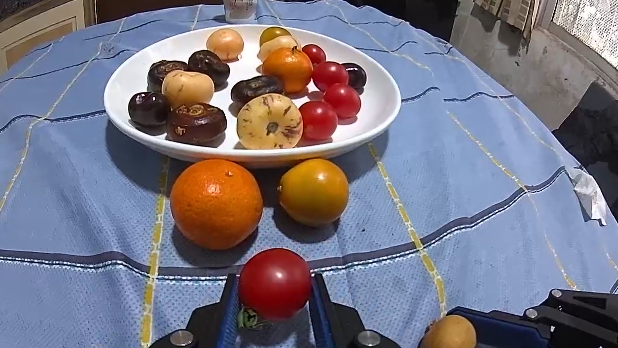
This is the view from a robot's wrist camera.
If you push the orange at (215, 199) toward the centre of the photo, on which side of it are you, left or right? -> left
Discarding the one that sits higher in the picture, which of the red tomato at (274, 281) or the orange at (215, 199) is kept? -> the red tomato
Cropping away the upper part of the picture bit by bit, which of the orange at (215, 199) or the red tomato at (274, 281) is the last to remain? -> the red tomato
